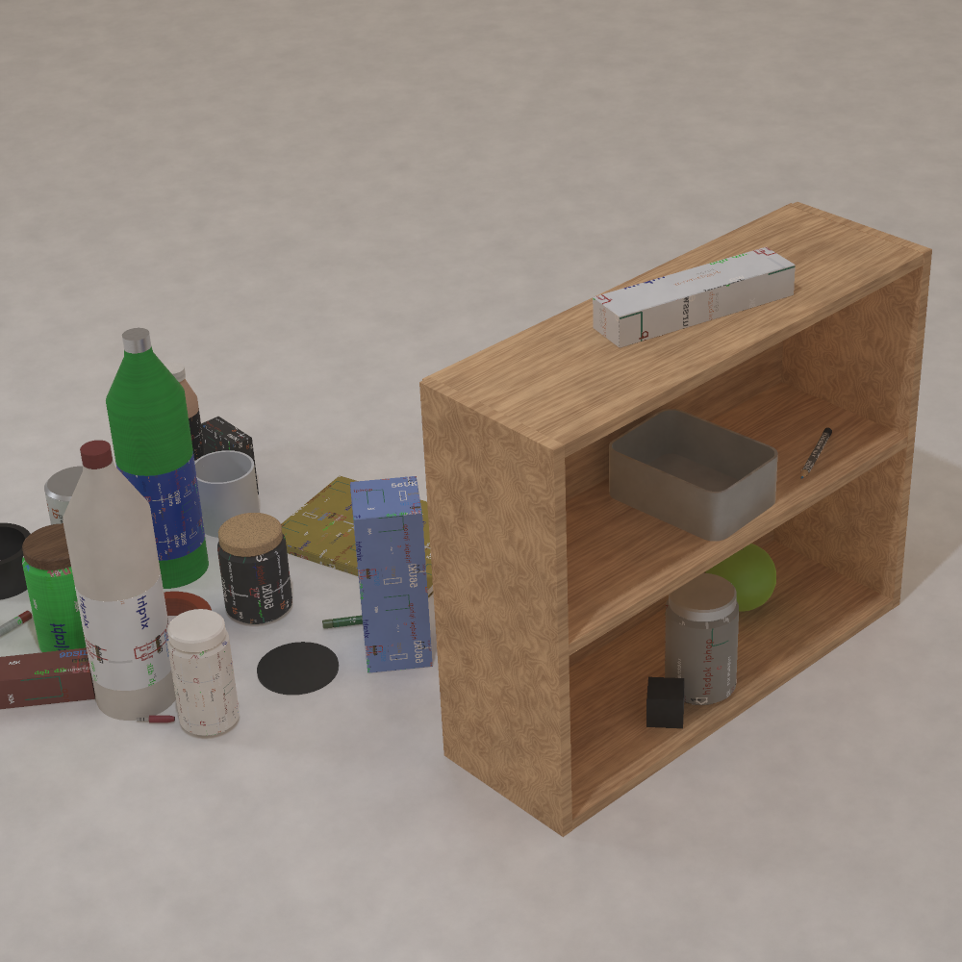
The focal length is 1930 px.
Prompt: What's the spatial distance between pixel (150, 584) and the jar at (702, 638)?
A: 1.17 m
B: 0.57 m
Response: B

Prompt: From the camera's point of view, is the coaster at (297, 668) or pixel (107, 377) farther away?
A: the coaster at (297, 668)
B: pixel (107, 377)
Response: B

Prompt: What depth does the camera see pixel (407, 245) at?
A: 5.39 m
B: 3.01 m
C: 1.68 m
D: 0.94 m
Response: B

Prompt: Find the depth of pixel (397, 207).
A: 6.78 m
B: 3.13 m
Response: B

